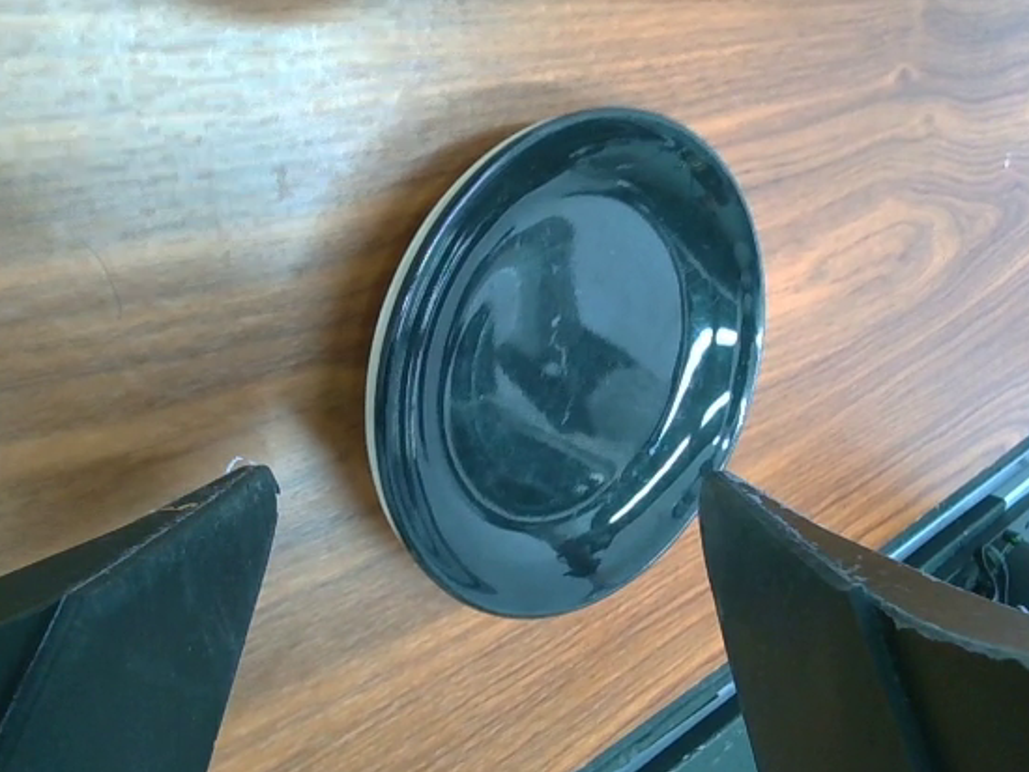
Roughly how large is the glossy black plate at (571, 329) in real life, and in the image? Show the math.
Real size ≈ 14.3 cm
Opposite edges: (449, 592), (681, 127)
Size in the image = sqrt((681 - 449)^2 + (592 - 127)^2) = 520 px
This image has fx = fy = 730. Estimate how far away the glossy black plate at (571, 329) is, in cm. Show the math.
Depth = focal length * real size / size in the image = 730 * 14.3 / 520 = 20.1 cm
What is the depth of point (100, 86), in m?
0.143
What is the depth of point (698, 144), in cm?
21.1
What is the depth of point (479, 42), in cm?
19.1
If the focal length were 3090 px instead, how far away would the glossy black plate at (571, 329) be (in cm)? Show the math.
Depth = focal length * real size / size in the image = 3090 * 14.3 / 520 = 85.0 cm
